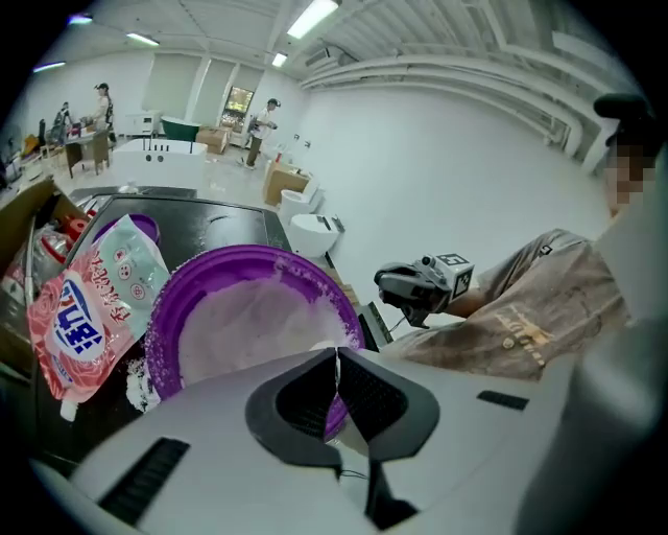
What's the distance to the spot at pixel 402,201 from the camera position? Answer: 137.9 centimeters
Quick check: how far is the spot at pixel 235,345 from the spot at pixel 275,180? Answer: 271.0 centimeters
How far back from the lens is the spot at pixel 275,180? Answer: 223.3 centimeters
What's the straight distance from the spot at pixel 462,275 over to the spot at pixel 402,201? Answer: 140.3 centimeters
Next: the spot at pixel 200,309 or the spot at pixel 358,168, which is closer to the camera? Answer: The spot at pixel 200,309
